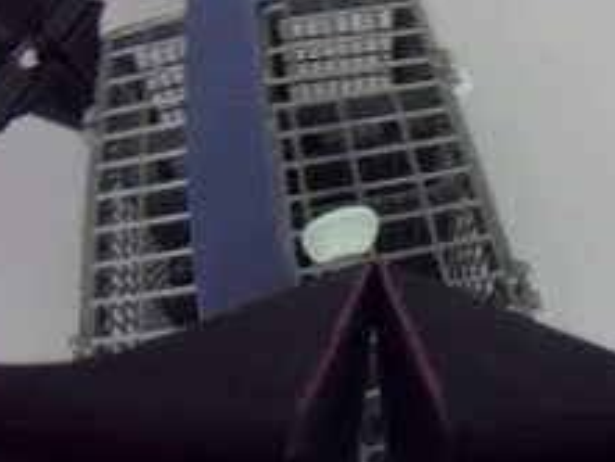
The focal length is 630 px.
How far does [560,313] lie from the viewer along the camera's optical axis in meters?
0.313

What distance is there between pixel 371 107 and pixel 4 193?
0.274 metres

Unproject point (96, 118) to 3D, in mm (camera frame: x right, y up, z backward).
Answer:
(-90, 44, -254)

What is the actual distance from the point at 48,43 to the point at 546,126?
0.290m

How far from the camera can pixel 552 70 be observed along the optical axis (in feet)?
1.284

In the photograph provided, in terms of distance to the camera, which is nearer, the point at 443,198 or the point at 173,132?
the point at 443,198

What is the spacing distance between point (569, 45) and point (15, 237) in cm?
39.3

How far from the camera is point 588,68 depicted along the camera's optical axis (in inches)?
15.37

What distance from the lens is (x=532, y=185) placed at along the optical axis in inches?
13.87

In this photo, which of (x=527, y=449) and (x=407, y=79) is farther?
(x=407, y=79)

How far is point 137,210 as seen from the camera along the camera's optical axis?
0.232 meters

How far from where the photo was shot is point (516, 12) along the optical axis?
42.3 centimetres

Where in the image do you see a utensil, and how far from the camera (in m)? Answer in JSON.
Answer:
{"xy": [338, 232], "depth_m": 0.212}

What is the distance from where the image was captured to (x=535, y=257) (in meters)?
0.331

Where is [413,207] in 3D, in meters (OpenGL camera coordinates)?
(0.038, 0.008, -0.225)

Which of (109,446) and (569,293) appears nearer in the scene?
(109,446)

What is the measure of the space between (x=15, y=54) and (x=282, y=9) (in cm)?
12.6

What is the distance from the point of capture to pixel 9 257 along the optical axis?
1.206 feet
